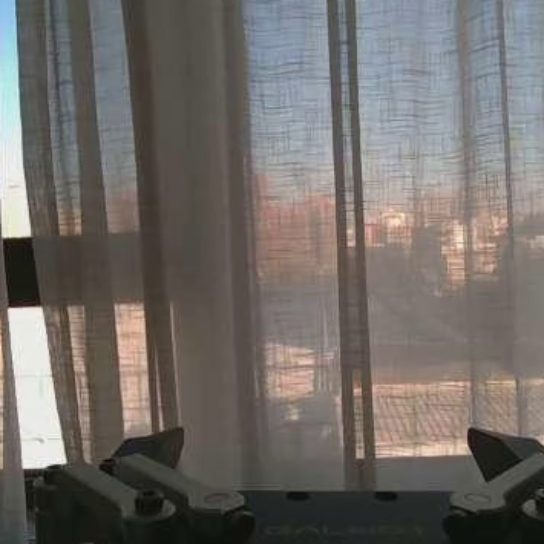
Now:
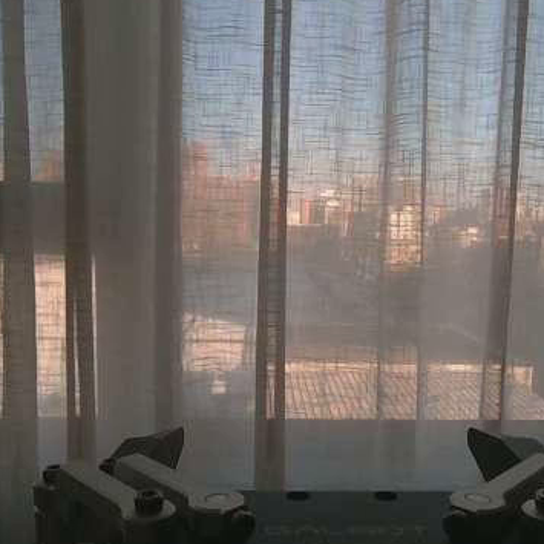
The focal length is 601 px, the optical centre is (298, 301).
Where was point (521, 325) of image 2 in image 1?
out of view
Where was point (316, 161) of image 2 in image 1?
[392, 191]
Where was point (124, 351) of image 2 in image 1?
[208, 399]
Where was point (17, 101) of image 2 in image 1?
[91, 157]
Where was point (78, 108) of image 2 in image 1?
[150, 158]
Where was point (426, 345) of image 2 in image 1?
[524, 377]
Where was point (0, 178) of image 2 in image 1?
[79, 233]
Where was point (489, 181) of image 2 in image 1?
out of view
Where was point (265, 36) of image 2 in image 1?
[332, 68]
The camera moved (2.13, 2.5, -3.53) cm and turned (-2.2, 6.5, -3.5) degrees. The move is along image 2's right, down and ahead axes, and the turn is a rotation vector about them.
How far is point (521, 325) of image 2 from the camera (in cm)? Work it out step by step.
Same point in image 1: out of view, so can't triangulate
Depth by eye ≈ 101.8 cm
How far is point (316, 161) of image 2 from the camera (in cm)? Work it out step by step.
Same point in image 1: (392, 191)
Lens distortion: small
Corrected for the turn = (392, 191) rotated by (2.2, -6.5, 3.5) degrees = (331, 172)
Parallax in x = 331 − 316 = 15 px
Pixels from centre = 331 − 298 = 33 px
Depth = (focal length × move right − pixels from centre × move ahead) / parallax = (601 × 2.13 − 33 × (-3.53)) / 15 = (1280.13 − (-116.49)) / 15 = 1396.62 / 15 = 93.1 cm
